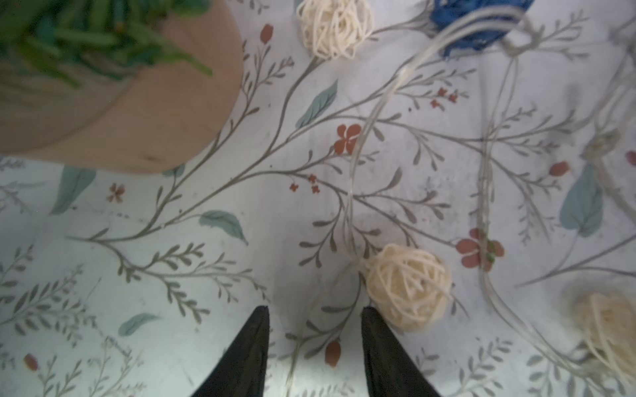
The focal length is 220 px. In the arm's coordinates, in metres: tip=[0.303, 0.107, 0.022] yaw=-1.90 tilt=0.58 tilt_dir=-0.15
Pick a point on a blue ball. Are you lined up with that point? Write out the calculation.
Blue ball: pixel (482, 36)
Spot straight below the gripper: (319, 310)
Offset right in the image: about 0.074 m
Offset up in the image: about 0.118 m
Image right, in the arm's axes = (cos(yaw), sin(yaw)) = (cos(-1.90), sin(-1.90)) = (-0.323, -0.946)
Image up, in the arm's axes = (-sin(yaw), cos(yaw)) = (0.946, -0.323)
Move = offset right * image right + offset up * image up = 0.074 * (-0.323, -0.946) + 0.118 * (0.946, -0.323) = (0.088, -0.108) m
New position = tip + move = (0.303, 0.107) + (0.088, -0.108) = (0.391, -0.001) m
Length of the move = sqrt(0.088^2 + (-0.108)^2) = 0.139 m
Lined up (within 0.02 m)? 0.139 >= 0.02, so no
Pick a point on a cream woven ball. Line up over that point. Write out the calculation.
Cream woven ball: pixel (408, 285)
Spot straight below the gripper: (319, 310)
Offset right in the image: about 0.035 m
Offset up in the image: about 0.018 m
Image right, in the arm's axes = (cos(yaw), sin(yaw)) = (cos(-1.90), sin(-1.90)) = (-0.323, -0.946)
Image up, in the arm's axes = (-sin(yaw), cos(yaw)) = (0.946, -0.323)
Move = offset right * image right + offset up * image up = 0.035 * (-0.323, -0.946) + 0.018 * (0.946, -0.323) = (0.006, -0.039) m
New position = tip + move = (0.303, 0.107) + (0.006, -0.039) = (0.309, 0.068) m
Length of the move = sqrt(0.006^2 + (-0.039)^2) = 0.039 m
Lined up to begin with (within 0.02 m)? 0.039 >= 0.02, so no
